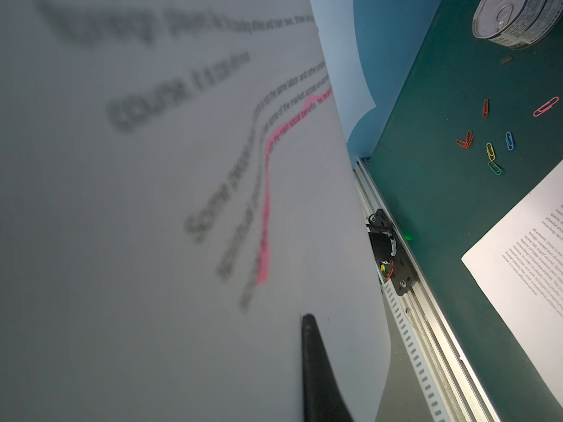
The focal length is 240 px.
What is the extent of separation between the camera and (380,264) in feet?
1.875

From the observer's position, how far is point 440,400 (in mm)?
400

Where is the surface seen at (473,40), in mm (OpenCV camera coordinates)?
(343, -283, 384)

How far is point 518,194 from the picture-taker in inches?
11.93

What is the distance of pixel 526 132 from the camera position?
0.975ft

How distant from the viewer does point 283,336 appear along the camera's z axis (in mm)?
64

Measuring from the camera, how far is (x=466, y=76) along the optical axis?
396mm

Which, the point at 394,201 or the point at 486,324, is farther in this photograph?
the point at 394,201

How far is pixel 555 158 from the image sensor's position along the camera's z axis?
265 millimetres

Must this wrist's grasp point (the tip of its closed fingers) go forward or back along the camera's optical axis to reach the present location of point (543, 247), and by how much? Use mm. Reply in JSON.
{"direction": "forward", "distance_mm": 174}

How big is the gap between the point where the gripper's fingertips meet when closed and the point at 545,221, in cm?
36.4

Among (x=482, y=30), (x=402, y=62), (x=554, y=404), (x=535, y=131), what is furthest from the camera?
(x=402, y=62)

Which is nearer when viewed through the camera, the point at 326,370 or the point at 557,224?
the point at 326,370

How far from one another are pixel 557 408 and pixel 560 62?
0.380 meters

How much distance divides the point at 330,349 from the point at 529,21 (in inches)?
17.34

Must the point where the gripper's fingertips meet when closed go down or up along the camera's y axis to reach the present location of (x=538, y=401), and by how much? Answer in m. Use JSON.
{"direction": "down", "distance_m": 0.165}

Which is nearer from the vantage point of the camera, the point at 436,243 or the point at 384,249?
the point at 436,243

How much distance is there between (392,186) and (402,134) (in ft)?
0.405

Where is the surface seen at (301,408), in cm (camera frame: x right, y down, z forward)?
(0.6, 4.7, 6.3)

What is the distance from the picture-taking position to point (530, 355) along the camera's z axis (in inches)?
11.08

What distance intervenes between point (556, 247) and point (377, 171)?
0.434 metres

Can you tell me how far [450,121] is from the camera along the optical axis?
0.422 m

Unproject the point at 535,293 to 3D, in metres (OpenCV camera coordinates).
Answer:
(0.315, 0.095, 0.278)

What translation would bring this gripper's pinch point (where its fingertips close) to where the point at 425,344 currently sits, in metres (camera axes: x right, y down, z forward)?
(0.266, 0.187, 0.344)

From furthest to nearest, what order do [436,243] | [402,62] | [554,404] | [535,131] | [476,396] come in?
[402,62] → [436,243] → [476,396] → [535,131] → [554,404]

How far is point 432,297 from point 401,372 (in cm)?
18.0

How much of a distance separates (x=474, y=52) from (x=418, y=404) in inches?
23.87
